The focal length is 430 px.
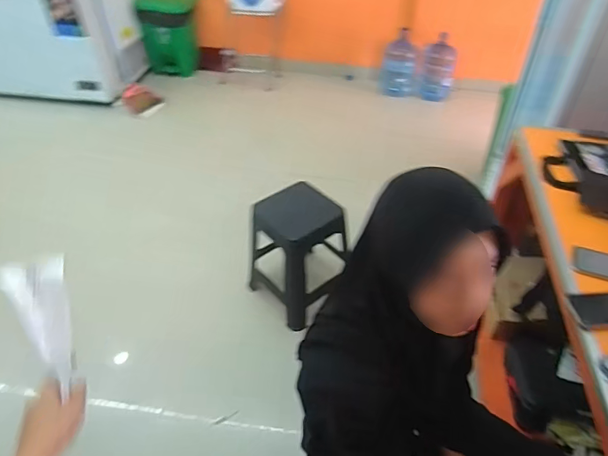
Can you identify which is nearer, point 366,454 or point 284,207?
point 366,454

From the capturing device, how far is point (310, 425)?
2.817 ft

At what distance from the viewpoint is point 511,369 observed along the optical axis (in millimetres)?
1387

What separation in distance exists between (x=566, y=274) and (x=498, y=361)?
650 millimetres

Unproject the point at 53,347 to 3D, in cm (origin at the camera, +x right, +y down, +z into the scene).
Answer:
(-30.6, 14.8, 55.9)

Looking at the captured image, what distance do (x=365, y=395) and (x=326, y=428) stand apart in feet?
0.48

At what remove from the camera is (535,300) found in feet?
4.61

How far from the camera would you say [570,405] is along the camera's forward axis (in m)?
1.23

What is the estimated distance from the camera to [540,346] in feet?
4.49

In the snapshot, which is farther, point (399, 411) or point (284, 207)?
point (284, 207)

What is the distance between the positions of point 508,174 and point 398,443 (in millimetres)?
974

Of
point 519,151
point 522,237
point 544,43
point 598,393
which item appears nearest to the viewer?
point 598,393

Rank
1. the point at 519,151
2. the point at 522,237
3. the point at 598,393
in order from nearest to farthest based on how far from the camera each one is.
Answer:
the point at 598,393 < the point at 519,151 < the point at 522,237

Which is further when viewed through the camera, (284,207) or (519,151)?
(284,207)

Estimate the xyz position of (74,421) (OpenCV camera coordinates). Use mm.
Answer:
(-268, 229, 533)

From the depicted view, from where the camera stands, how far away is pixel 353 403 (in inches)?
29.25

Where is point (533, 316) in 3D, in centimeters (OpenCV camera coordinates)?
(78.6, 30.3, 139.9)

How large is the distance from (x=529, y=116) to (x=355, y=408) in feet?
5.87

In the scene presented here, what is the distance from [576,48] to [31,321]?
1621 millimetres

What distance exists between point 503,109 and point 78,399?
2206 millimetres

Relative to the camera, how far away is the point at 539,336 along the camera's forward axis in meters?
1.38

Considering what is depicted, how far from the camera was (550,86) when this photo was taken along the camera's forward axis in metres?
1.80

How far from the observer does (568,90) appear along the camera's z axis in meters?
1.39
